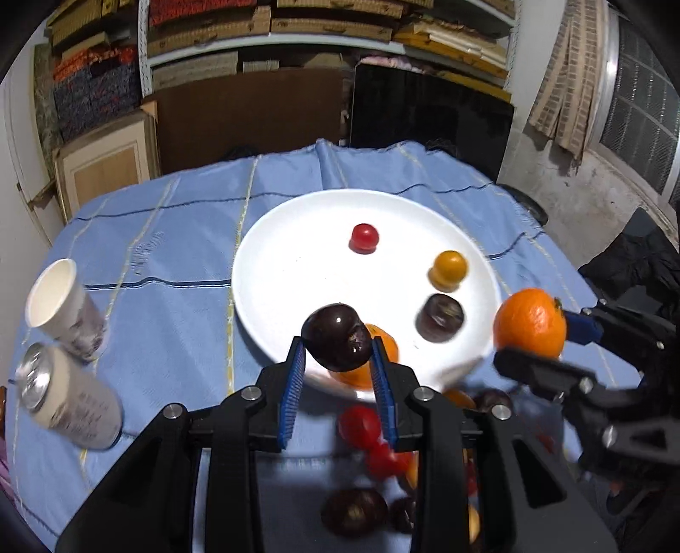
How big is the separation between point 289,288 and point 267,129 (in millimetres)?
1025

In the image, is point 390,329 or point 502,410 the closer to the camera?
point 502,410

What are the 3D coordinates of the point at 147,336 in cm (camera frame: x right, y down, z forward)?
(-17.9, 5.3, 19.7)

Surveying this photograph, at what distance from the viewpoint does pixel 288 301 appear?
23.3cm

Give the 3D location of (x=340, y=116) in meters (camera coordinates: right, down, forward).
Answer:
(0.020, -0.744, 1.023)

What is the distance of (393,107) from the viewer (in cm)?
95.7

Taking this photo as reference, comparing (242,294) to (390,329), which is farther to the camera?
(390,329)

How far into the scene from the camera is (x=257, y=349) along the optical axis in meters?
0.206

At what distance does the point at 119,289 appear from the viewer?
0.226m

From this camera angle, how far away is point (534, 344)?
0.094m

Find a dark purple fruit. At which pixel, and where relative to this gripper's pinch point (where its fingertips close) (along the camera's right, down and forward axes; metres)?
[336,343], offset (0.000, -0.009, -0.026)

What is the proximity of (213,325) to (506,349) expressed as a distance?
222 mm

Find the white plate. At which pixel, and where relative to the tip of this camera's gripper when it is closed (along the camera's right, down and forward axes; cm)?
(272, 264), offset (-6.2, -5.1, 12.2)

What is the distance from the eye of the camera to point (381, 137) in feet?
3.472

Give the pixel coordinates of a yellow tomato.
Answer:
(449, 268)

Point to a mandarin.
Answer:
[388, 343]

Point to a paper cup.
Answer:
[64,304]

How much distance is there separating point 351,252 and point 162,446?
25.4 centimetres

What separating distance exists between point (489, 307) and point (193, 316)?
28.3cm

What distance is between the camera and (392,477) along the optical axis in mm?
145

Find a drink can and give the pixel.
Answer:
(68, 404)

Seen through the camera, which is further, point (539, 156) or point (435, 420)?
point (539, 156)

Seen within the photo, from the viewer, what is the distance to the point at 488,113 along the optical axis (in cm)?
102.4
